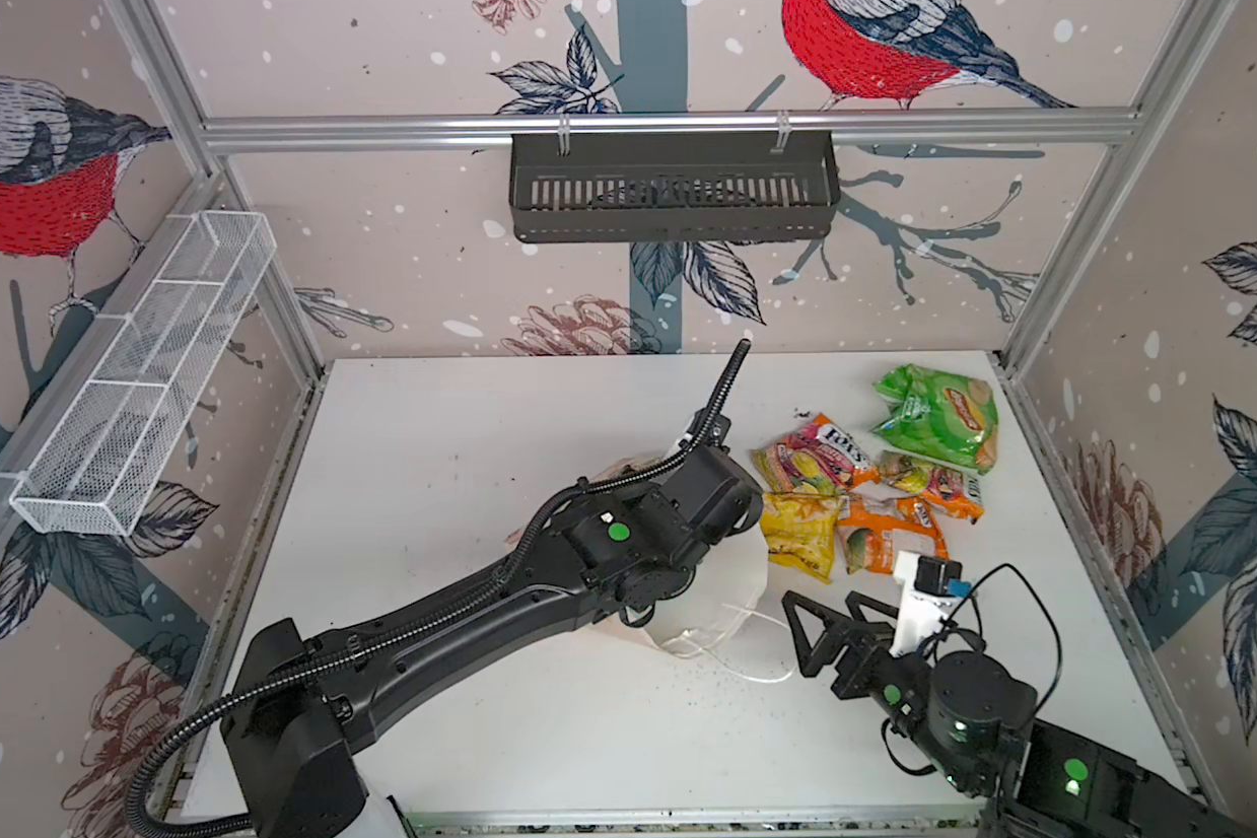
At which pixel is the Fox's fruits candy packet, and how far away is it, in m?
(823, 456), 1.062 m
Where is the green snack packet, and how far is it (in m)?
(951, 415), 1.043 m
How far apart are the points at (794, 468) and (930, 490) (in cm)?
18.1
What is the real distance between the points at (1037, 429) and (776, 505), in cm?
52.1
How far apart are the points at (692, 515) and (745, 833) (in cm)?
45.4
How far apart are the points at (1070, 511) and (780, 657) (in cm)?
53.6
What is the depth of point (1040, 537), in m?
1.02
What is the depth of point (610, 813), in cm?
81.1
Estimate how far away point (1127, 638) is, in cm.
96.6
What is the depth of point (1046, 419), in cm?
118.5
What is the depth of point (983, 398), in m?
1.11
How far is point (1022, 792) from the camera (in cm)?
55.5
